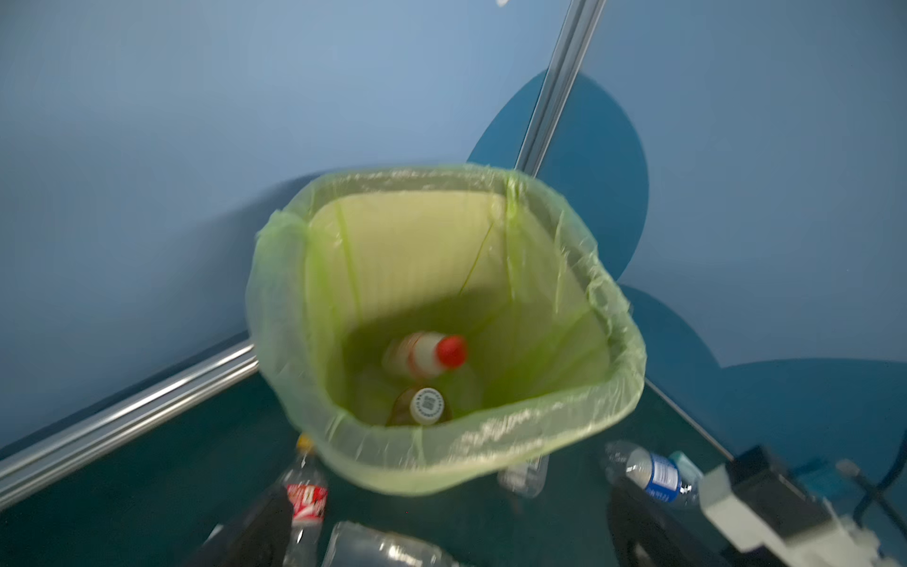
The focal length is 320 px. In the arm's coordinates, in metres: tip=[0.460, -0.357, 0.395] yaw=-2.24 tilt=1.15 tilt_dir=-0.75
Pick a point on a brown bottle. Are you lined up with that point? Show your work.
Brown bottle: at (420, 406)
Spot straight below the gripper: (396, 556)
Offset right in the image ~ 0.009 m
Offset up in the image ~ 0.108 m
Image right, in the arm's axes = (cos(yaw), sin(yaw)) = (cos(-2.24), sin(-2.24)) = (-0.620, -0.784)
Image up, in the arm's axes = (-sin(yaw), cos(yaw)) = (0.784, -0.620)
Move = offset right * image right + offset up * image up = 0.009 * (-0.620, -0.784) + 0.108 * (0.784, -0.620) = (0.079, -0.074) m
Target = tip + move = (0.460, -0.357) + (0.079, -0.074) = (0.539, -0.431) m
Length of the move = sqrt(0.079**2 + (-0.074)**2) = 0.108 m
Lined up (within 0.02 m)? 0.108 >= 0.02, so no
